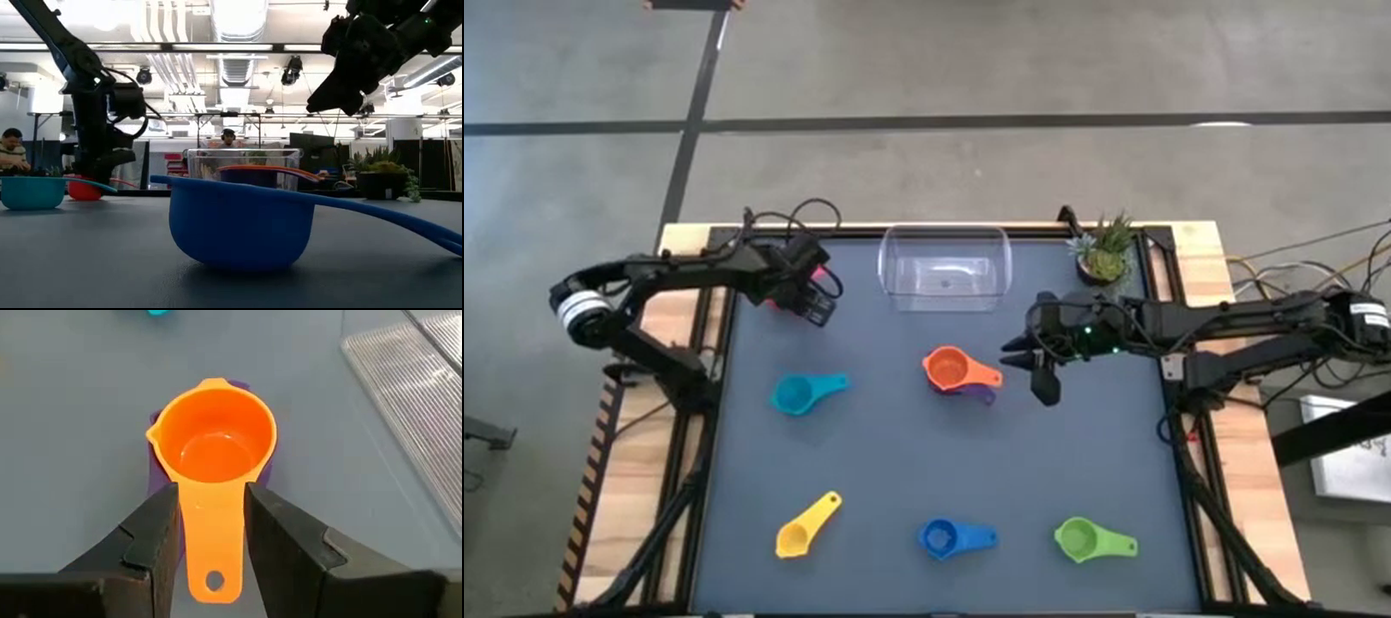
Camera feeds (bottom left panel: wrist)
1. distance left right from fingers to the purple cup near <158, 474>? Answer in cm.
Left: 2.9 cm.
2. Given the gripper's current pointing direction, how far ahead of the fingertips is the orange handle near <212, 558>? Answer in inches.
2.3 in.
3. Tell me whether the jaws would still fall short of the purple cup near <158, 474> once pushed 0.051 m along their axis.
Yes.
